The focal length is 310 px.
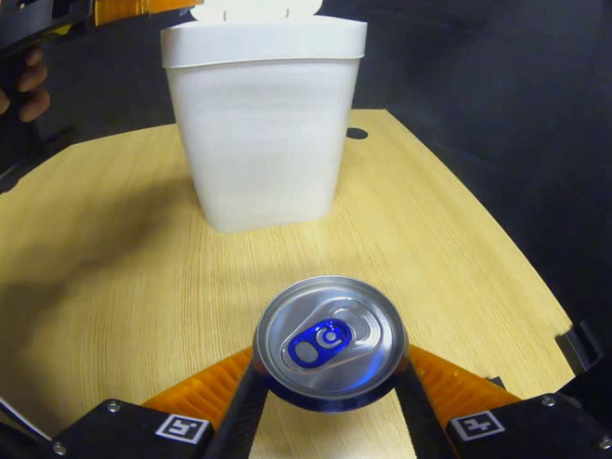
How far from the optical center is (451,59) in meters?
0.513

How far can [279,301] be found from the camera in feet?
0.351

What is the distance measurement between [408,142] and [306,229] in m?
0.339

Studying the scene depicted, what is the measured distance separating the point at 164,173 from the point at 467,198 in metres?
0.487

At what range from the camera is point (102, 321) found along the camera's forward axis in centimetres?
24.4

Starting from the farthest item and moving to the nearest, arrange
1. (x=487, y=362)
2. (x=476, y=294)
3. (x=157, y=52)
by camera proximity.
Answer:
(x=157, y=52) > (x=476, y=294) > (x=487, y=362)

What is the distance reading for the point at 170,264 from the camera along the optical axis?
30.4cm

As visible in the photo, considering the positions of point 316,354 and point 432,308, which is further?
point 432,308

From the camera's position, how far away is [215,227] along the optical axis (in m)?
0.334

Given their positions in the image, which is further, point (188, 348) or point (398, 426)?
point (188, 348)

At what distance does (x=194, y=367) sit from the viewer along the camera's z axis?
0.224m

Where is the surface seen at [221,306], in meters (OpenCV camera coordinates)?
(-0.083, 0.085, 0.272)

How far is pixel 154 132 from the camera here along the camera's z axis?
21.72 inches

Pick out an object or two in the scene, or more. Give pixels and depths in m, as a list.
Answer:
- pop can (331, 340): 0.095 m
- bin (265, 131): 0.244 m
- wooden desktop (100, 271): 0.291 m

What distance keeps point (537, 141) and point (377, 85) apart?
0.426 metres

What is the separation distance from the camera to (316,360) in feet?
0.301

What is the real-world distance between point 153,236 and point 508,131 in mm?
779

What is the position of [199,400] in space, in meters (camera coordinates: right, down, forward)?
(-0.041, 0.072, 0.088)
